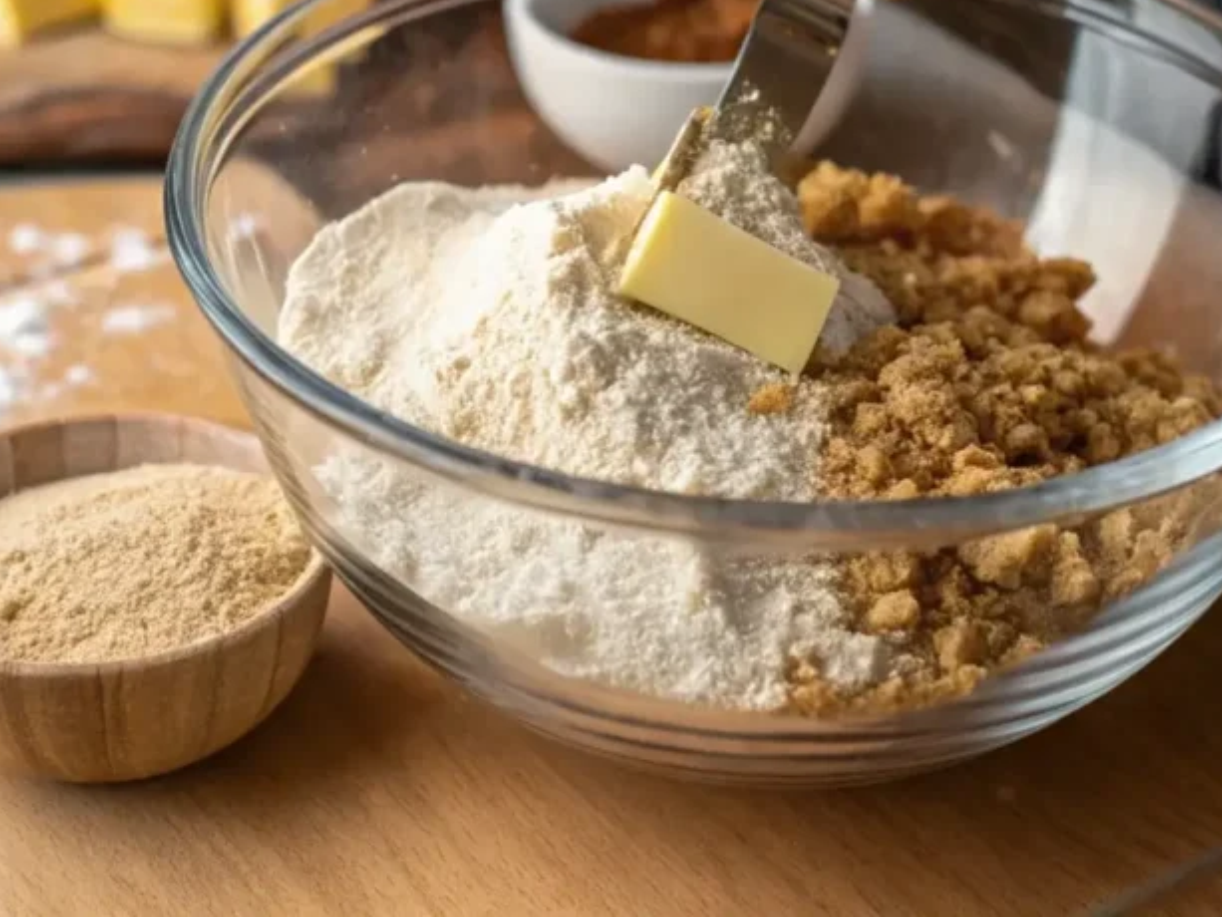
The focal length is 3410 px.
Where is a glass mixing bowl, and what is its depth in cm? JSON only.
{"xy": [921, 104], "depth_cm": 88.1}
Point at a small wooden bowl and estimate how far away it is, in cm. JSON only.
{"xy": [80, 692], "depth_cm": 67.8}
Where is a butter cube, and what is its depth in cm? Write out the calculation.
Location: (728, 284)
Opposite edges: (636, 234), (820, 329)
Size in pixels = sqrt((820 - 636)**2 + (329 - 234)**2) = 207 px
Actual size ~ 4.3 cm
Distance = focal length * actual size / size in pixels = 3410 * 4.3 / 207 = 70.8 cm
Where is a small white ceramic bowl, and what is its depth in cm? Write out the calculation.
Location: (636, 86)
Opposite edges: (509, 30), (862, 62)
Size in pixels = sqrt((862 - 509)**2 + (62 - 30)**2) = 354 px
Actual size ~ 9.0 cm
Distance = focal length * actual size / size in pixels = 3410 * 9.0 / 354 = 86.7 cm
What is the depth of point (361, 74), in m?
0.829
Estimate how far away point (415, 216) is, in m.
0.776
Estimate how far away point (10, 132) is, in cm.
96.2
